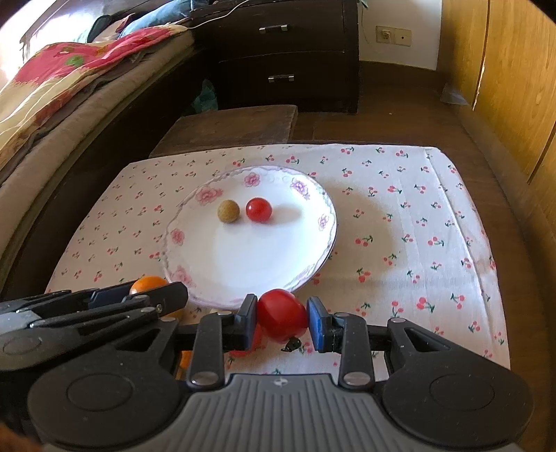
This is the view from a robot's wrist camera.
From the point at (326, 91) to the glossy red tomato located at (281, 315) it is ninety-two centimetres.
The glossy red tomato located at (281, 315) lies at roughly thirteen centimetres from the camera.
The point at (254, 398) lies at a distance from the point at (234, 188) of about twenty-nine centimetres.
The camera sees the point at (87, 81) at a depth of thirty-five centimetres.
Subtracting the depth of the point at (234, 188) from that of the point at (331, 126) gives fifty-two centimetres.
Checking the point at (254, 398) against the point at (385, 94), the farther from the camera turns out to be the point at (385, 94).
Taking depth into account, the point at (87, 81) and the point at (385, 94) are one hundred thirteen centimetres apart.
